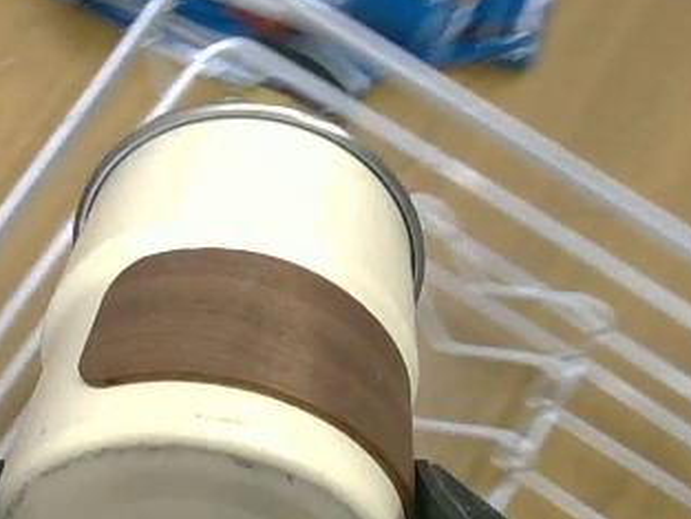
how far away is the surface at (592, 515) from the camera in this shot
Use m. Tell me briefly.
The surface at (592, 515) is at a depth of 0.358 metres.
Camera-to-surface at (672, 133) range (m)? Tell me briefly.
The surface at (672, 133) sits 0.419 metres from the camera.
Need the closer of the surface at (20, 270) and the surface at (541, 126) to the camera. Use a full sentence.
Between the surface at (541, 126) and the surface at (20, 270), the nearer to the camera turns out to be the surface at (20, 270).
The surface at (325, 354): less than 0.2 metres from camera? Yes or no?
yes
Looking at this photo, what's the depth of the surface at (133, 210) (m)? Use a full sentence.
From the lens, the surface at (133, 210) is about 0.146 metres away.
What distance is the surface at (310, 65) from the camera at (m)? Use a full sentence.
In camera coordinates, the surface at (310, 65) has a depth of 0.390 metres.
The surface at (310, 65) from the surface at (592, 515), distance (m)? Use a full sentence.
The surface at (310, 65) and the surface at (592, 515) sit about 0.225 metres from each other.
